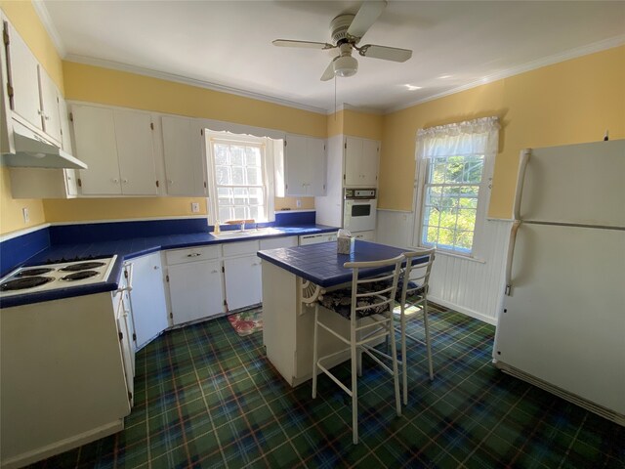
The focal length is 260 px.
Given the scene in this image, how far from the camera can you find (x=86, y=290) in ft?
4.47

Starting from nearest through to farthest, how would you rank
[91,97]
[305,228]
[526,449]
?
1. [526,449]
2. [91,97]
3. [305,228]

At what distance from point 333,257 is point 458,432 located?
4.29 ft

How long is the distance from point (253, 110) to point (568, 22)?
115 inches

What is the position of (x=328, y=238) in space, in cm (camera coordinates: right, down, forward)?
(23, 6, 361)

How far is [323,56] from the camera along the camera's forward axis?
2258 mm

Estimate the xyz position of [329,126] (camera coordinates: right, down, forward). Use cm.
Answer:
(25, -161, 382)

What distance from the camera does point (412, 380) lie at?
1989 mm

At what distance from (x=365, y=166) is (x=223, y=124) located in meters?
2.02

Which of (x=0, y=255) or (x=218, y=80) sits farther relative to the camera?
(x=218, y=80)

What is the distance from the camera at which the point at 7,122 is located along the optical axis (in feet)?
4.01

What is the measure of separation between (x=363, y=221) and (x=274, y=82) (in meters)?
2.14

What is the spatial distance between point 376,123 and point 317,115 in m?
0.88

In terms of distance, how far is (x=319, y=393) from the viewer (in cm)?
185

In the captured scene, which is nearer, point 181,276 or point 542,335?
point 542,335

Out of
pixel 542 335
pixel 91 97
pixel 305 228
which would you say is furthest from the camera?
pixel 305 228

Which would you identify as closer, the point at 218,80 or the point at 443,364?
the point at 443,364

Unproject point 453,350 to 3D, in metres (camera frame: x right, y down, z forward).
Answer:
(1.30, 1.07, 2.37)

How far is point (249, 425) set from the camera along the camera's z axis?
5.27 feet

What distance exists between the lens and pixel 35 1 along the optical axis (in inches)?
63.4

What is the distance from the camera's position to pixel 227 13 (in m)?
1.72

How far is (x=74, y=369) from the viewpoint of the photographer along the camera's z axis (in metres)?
1.41

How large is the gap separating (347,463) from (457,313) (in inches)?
92.3
